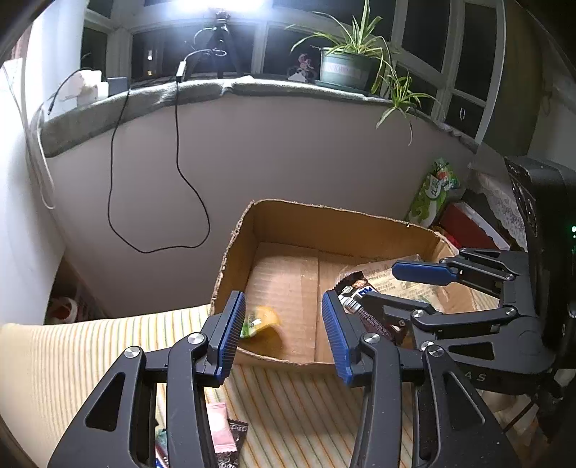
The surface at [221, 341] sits 8 cm from the camera.
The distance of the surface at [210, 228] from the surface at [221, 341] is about 46 cm.
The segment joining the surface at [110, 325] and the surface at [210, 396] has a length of 13 cm.
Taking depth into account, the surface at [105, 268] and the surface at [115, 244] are 10 cm apart.
